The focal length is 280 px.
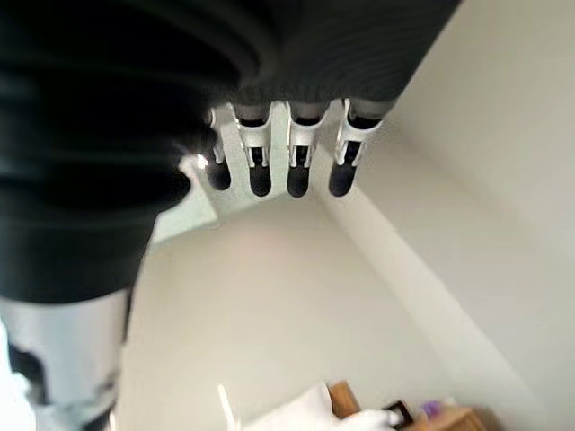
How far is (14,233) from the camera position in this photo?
0.075m

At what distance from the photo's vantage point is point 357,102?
12.4cm

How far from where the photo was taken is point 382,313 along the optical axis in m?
1.433

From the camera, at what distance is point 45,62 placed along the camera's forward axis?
4.1cm

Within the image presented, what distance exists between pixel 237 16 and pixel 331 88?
0.047 metres

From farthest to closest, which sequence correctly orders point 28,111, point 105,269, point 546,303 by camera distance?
point 546,303 → point 105,269 → point 28,111

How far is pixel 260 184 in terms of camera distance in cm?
20.8

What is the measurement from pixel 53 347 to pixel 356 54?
0.415 feet

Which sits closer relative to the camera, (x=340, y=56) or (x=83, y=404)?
(x=340, y=56)

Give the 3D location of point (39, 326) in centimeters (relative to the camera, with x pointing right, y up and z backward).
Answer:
(-7.4, -3.1, -9.0)

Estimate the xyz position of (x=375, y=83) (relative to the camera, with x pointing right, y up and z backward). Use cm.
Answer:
(3.2, 4.5, -8.8)

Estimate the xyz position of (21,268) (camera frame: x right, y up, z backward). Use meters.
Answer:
(-0.071, -0.011, -0.080)

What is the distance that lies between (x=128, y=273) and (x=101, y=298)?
0.038ft

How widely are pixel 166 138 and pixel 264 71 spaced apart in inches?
1.12

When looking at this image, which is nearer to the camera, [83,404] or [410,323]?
[83,404]

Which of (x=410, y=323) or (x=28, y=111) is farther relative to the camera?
(x=410, y=323)

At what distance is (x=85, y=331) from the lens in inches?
3.79

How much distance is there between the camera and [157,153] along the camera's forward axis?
0.054m

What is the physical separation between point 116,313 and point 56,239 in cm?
3.5

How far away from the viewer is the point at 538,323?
952mm

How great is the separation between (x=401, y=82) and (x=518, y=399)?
127.5 cm

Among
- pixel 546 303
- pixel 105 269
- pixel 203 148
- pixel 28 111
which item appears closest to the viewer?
pixel 28 111

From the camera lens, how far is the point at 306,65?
0.225ft
